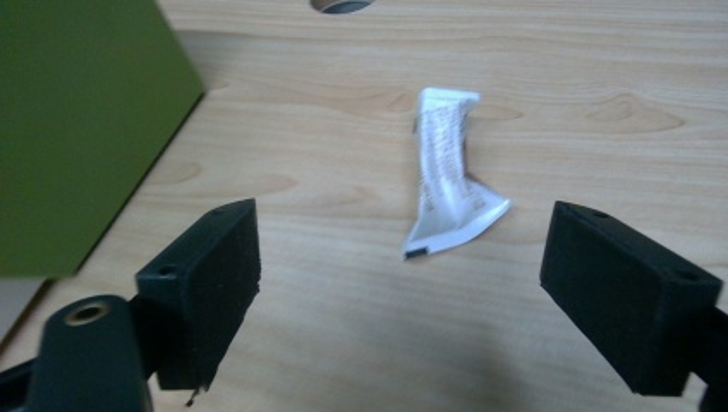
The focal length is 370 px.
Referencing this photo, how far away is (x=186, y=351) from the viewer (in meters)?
0.065

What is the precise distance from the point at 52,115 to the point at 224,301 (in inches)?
4.68

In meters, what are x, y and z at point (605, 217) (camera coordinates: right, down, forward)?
(0.054, 0.002, 0.082)

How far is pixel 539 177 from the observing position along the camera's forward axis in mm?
156

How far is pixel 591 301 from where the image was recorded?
0.257 ft

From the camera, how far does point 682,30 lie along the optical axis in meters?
0.196

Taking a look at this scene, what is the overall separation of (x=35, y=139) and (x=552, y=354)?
19.2cm

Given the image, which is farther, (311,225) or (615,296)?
(311,225)

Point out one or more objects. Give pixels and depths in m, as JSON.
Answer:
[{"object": "sachet", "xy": [447, 172], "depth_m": 0.145}, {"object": "table", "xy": [603, 103], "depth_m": 0.174}, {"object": "green lid", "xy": [76, 121], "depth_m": 0.145}]

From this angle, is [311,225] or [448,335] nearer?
[448,335]

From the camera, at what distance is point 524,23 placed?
0.216 m

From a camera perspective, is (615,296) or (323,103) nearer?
(615,296)

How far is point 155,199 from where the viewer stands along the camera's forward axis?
17.4 cm

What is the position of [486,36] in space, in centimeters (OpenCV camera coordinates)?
(7.2, -9.8, 21.3)

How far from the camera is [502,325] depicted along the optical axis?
0.409 feet

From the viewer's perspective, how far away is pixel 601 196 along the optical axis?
0.483ft

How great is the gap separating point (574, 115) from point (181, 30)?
10.17 inches

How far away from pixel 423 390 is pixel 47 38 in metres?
0.176
